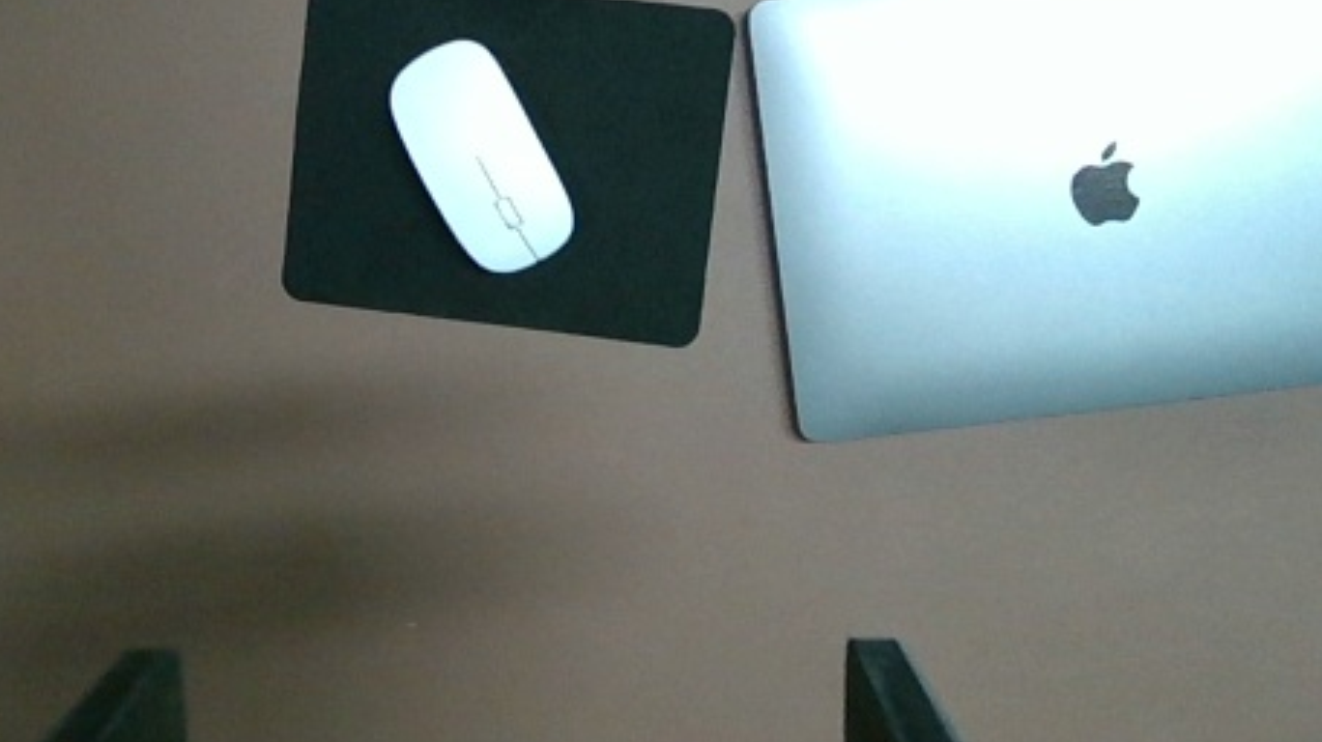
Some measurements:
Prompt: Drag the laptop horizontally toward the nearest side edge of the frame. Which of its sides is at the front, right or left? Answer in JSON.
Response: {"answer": "right"}

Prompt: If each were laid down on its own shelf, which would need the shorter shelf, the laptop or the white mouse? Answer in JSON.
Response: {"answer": "the white mouse"}

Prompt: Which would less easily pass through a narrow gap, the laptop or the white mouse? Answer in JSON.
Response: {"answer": "the laptop"}

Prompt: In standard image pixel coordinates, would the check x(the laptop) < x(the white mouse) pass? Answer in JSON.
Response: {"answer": "no"}

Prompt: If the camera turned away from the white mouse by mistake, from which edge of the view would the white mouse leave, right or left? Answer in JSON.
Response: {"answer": "left"}

